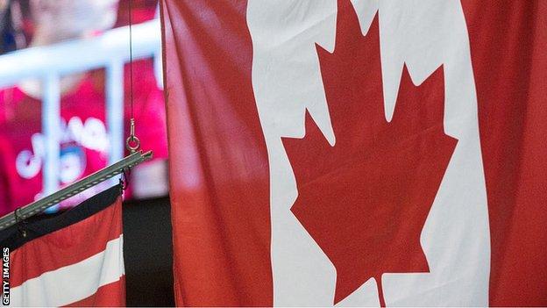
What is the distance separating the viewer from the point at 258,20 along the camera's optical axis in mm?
7211

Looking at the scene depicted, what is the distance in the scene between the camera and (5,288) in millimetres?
6770

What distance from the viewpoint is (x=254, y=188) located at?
23.1 feet

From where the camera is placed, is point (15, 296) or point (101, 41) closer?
point (15, 296)

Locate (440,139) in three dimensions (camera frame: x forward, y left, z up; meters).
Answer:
(7.18, -0.61, 0.05)

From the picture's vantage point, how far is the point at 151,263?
8.00 metres

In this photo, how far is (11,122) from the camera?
8.12 metres

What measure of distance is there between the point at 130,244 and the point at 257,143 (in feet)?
3.58

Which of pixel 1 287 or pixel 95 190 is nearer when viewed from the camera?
pixel 1 287

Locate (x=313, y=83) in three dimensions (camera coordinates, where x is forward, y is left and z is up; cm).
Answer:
(719, -15, 26)

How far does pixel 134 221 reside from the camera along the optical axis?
26.1ft

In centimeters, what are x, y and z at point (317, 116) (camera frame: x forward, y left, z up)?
(716, -16, 14)

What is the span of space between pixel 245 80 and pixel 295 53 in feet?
0.73

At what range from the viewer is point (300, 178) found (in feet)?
23.3

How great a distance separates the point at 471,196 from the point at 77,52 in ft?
6.44

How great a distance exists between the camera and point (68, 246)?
6.87 meters

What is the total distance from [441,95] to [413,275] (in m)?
0.69

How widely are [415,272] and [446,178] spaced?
36cm

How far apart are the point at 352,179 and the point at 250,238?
450 mm

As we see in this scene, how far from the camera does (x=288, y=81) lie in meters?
7.18
